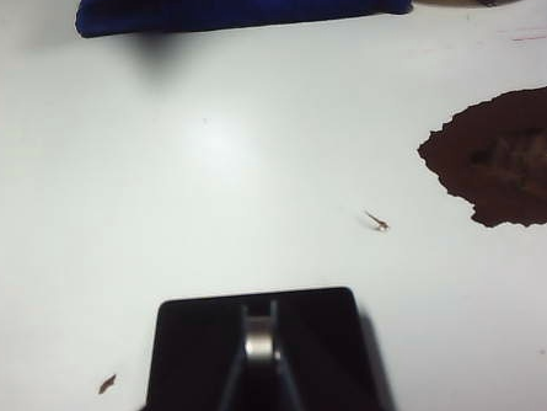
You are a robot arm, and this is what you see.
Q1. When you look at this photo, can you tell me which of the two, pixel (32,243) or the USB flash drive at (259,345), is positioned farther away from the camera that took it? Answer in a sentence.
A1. Between pixel (32,243) and the USB flash drive at (259,345), the one lying at greater depth is pixel (32,243).

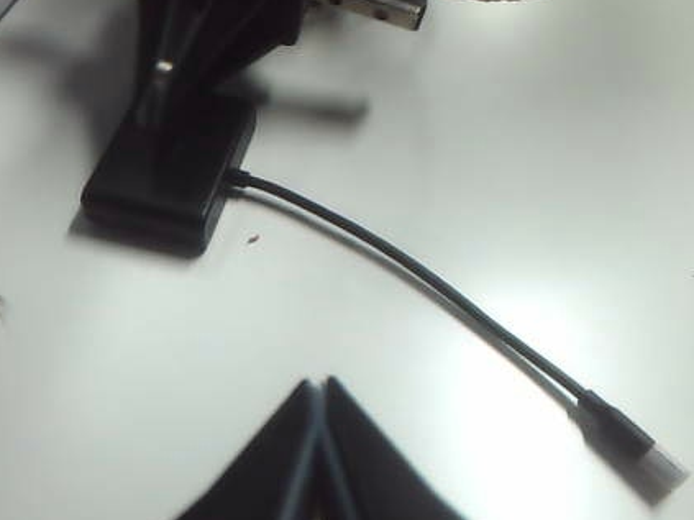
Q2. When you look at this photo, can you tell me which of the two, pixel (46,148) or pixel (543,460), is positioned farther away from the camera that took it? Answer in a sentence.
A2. Between pixel (46,148) and pixel (543,460), the one lying at greater depth is pixel (46,148).

